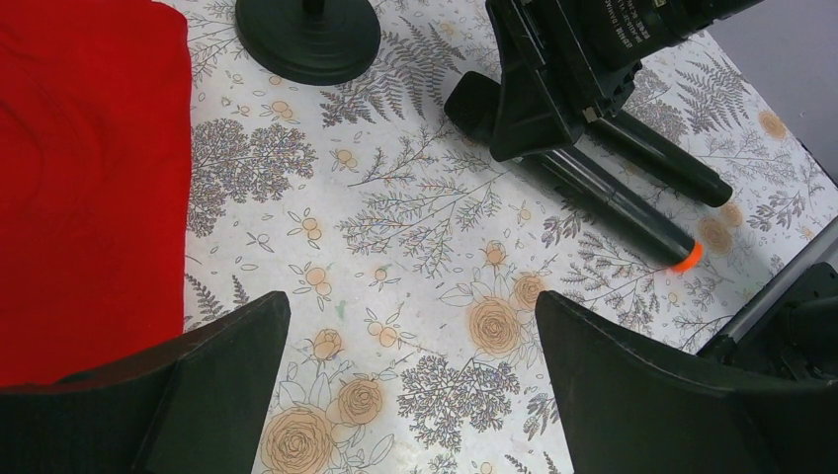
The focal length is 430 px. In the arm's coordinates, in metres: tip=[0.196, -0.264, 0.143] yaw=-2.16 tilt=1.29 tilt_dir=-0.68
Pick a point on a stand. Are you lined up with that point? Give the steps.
Stand: at (312, 39)
Spot straight below the gripper: (351, 351)
Offset right in the picture ≈ -0.048 m
Offset up in the picture ≈ 0.229 m
Picture right, in the arm's axes = (cos(yaw), sin(yaw)) = (cos(-2.16), sin(-2.16)) = (-0.556, -0.831)
Picture up, in the arm's axes = (-sin(yaw), cos(yaw)) = (0.831, -0.556)
Move = offset right * picture right + offset up * picture up = -0.048 * (-0.556, -0.831) + 0.229 * (0.831, -0.556) = (0.217, -0.087) m
New position = tip + move = (0.196, -0.264) + (0.217, -0.087) = (0.413, -0.351) m
Length of the move = sqrt(0.217^2 + (-0.087)^2) = 0.234 m
Lined up (within 0.02 m)? 0.234 >= 0.02, so no
